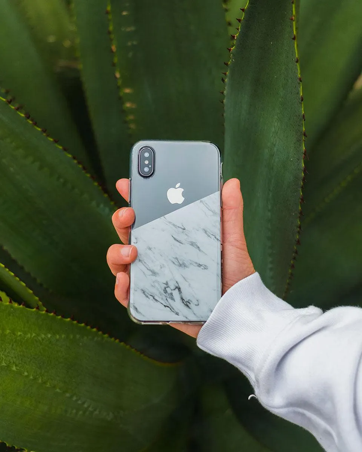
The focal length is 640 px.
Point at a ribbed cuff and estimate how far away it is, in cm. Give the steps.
Pixel: (247, 324)
Endpoints: (212, 354), (279, 298)
Size in the image = sqrt((279 - 212)^2 + (354 - 298)^2) = 87 px
Actual size: about 6.4 cm
Depth = focal length * actual size / size in the image = 640 * 6.4 / 87 = 47.1 cm
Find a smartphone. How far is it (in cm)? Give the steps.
Pixel: (175, 231)
Endpoints: (172, 321), (177, 141)
Size in the image = sqrt((177 - 172)^2 + (321 - 141)^2) = 180 px
Actual size: about 14.9 cm
Depth = focal length * actual size / size in the image = 640 * 14.9 / 180 = 53.0 cm
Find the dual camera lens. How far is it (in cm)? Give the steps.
Pixel: (146, 162)
Endpoints: (145, 176), (147, 146)
Size in the image = sqrt((147 - 145)^2 + (176 - 146)^2) = 30 px
Actual size: about 2.6 cm
Depth = focal length * actual size / size in the image = 640 * 2.6 / 30 = 55.5 cm
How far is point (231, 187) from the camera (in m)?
0.522
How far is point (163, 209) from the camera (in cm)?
53.4
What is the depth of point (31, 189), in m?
0.535
